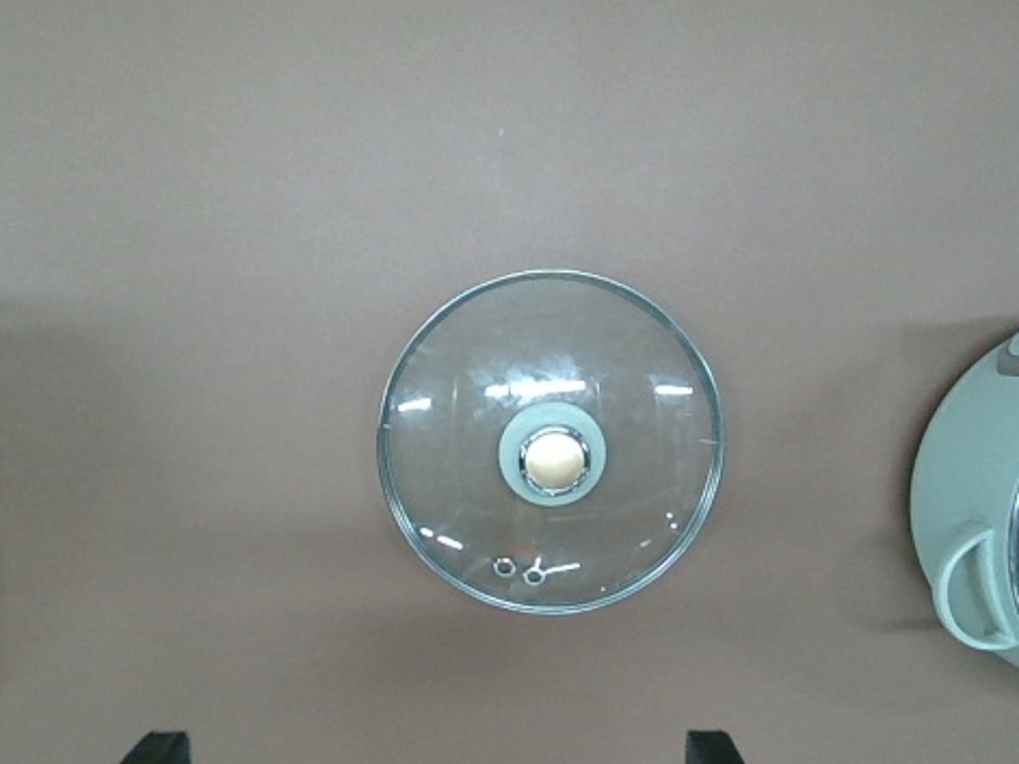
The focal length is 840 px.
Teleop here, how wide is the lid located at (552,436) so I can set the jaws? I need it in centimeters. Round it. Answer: 24 centimeters
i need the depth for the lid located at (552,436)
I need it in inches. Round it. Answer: 21 inches
